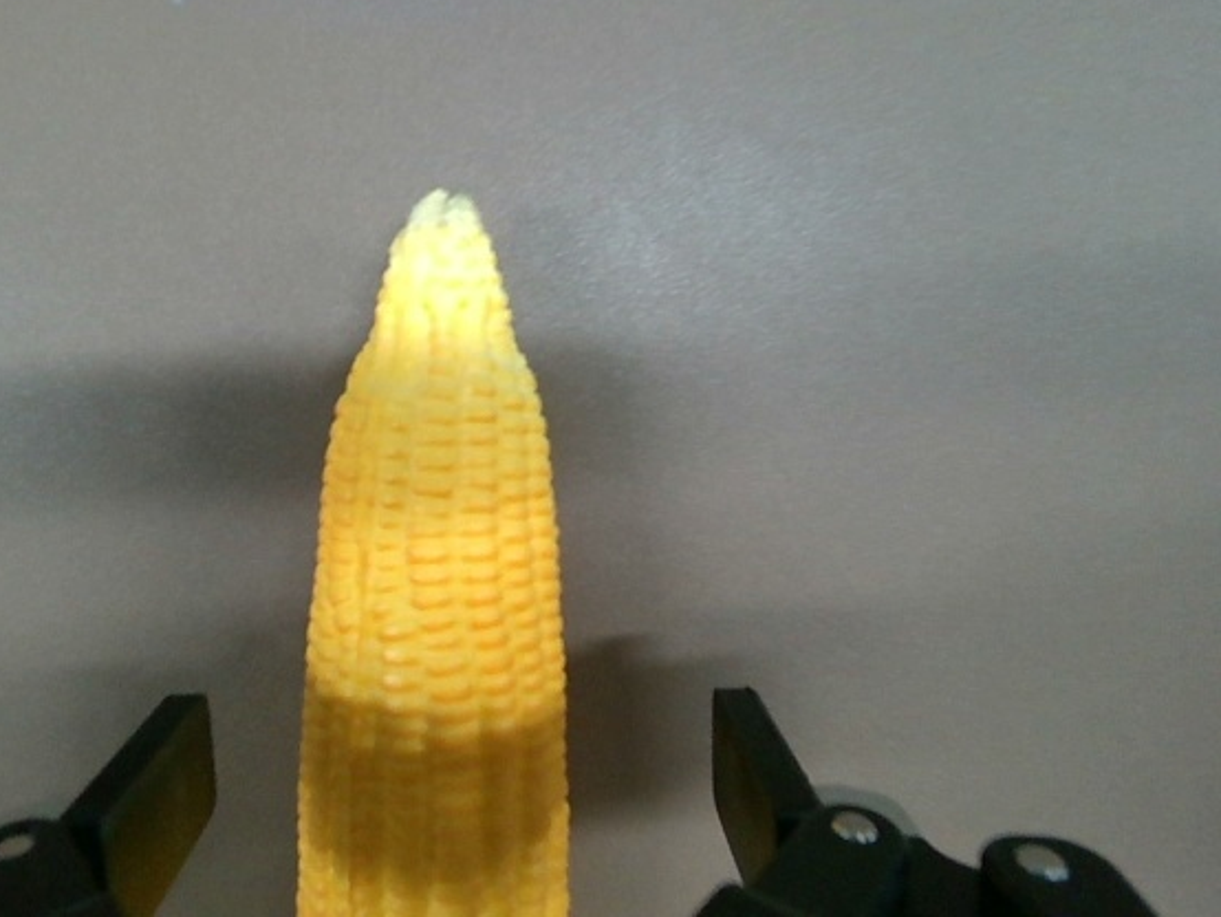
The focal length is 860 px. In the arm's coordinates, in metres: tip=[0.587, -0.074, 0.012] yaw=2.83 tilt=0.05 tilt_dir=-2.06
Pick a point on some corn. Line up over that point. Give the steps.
Corn: at (435, 807)
Where the gripper would land: (465, 701)
Offset right in the image ≈ -0.004 m
Offset up in the image ≈ -0.003 m
Image right, in the arm's axes = (cos(yaw), sin(yaw)) = (cos(2.83), sin(2.83)) = (-0.952, 0.307)
Image up, in the arm's axes = (-sin(yaw), cos(yaw)) = (-0.307, -0.952)
Move = offset right · image right + offset up · image up = -0.004 · (-0.952, 0.307) + (-0.003) · (-0.307, -0.952) = (0.005, 0.002) m
New position = tip + move = (0.587, -0.074) + (0.005, 0.002) = (0.592, -0.072) m
Length of the move = √(0.005² + 0.002²) = 0.005 m
Lined up before the move (within 0.02 m)? 0.005 < 0.02, so yes
